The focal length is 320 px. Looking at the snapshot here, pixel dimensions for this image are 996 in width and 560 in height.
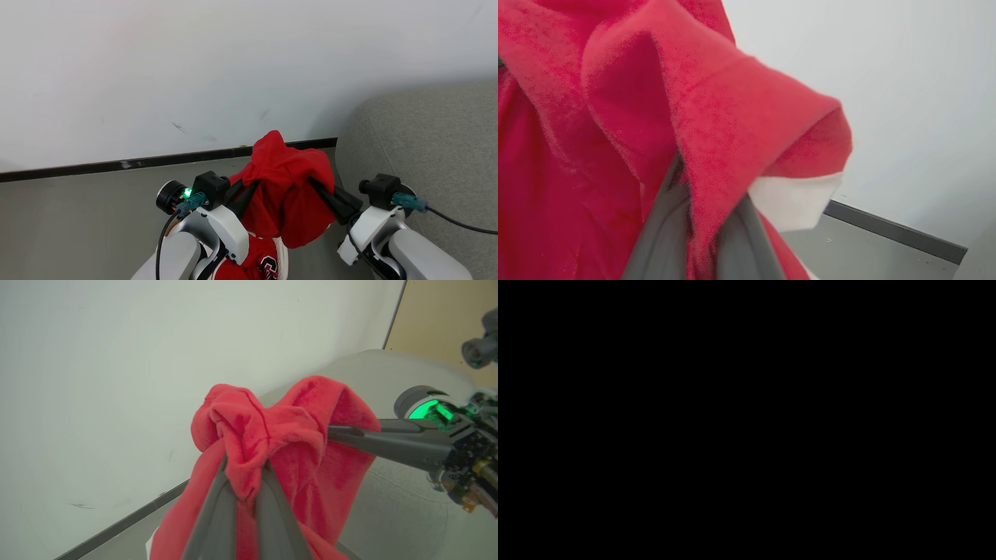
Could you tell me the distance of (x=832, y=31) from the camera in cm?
49.5

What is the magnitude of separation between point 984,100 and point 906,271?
1.087 ft

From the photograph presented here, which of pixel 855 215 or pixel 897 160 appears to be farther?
pixel 855 215

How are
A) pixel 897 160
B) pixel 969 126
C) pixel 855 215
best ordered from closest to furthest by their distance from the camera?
1. pixel 969 126
2. pixel 897 160
3. pixel 855 215

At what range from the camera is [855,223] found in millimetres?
673

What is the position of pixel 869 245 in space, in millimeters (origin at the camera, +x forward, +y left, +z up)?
(672, -230, -201)

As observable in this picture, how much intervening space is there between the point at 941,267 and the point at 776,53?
476 mm

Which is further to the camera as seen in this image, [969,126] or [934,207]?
[934,207]

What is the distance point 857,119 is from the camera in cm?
55.6

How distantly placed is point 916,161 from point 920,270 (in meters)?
0.217

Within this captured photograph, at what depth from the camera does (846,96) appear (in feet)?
1.777

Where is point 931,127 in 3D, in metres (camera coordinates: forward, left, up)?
(0.512, -0.260, 0.018)

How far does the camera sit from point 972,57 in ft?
1.448

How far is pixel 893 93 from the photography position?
0.509 m

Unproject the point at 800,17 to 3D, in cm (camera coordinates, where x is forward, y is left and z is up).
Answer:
(50.3, -8.0, 18.4)

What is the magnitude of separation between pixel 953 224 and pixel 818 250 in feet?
0.735

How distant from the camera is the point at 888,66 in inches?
19.30

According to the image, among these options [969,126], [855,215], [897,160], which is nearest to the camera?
[969,126]

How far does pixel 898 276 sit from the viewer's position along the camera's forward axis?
625 millimetres

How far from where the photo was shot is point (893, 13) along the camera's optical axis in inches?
17.75

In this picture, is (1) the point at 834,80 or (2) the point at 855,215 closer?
(1) the point at 834,80

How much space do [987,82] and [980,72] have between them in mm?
14

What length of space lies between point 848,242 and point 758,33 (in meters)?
0.435
